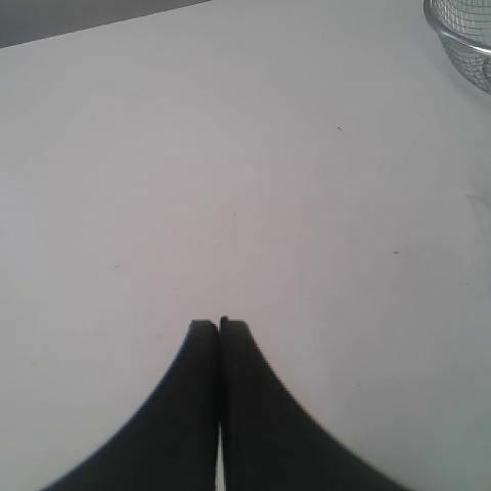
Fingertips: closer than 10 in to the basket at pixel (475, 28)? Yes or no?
No
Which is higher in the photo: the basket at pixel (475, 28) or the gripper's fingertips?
The basket at pixel (475, 28)
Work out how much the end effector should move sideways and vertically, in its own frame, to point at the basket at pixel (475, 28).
Right: 8.6 in / up: 2.9 in
